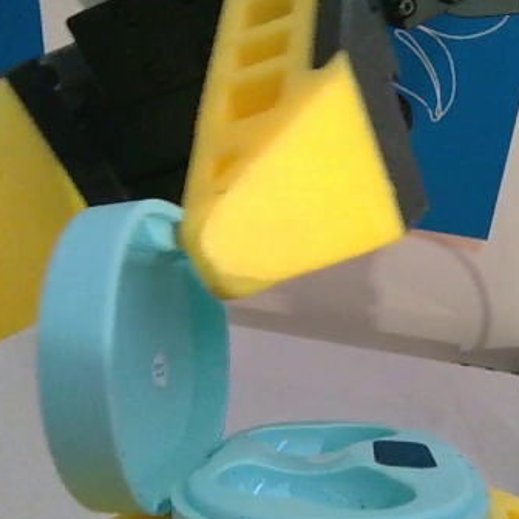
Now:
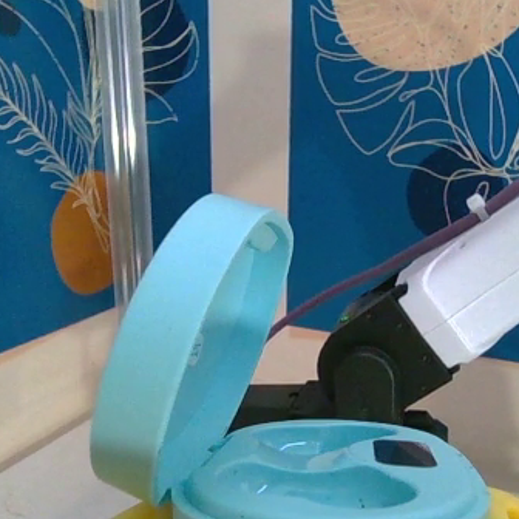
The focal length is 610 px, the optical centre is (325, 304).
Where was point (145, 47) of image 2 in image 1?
out of view
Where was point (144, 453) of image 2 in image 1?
moved
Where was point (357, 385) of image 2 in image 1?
hidden
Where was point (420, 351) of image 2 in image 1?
moved
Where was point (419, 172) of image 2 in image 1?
hidden
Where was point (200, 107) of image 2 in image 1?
out of view
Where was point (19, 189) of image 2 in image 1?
out of view
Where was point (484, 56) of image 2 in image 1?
out of view
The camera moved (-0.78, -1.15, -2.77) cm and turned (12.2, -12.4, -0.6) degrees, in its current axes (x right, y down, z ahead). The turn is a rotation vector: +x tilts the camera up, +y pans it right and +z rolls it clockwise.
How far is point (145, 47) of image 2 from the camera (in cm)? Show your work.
Same point in image 1: out of view, so can't triangulate
Depth ≈ 78.2 cm
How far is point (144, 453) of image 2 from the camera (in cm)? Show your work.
Same point in image 1: it moved, so can't triangulate
Depth ≈ 7.5 cm
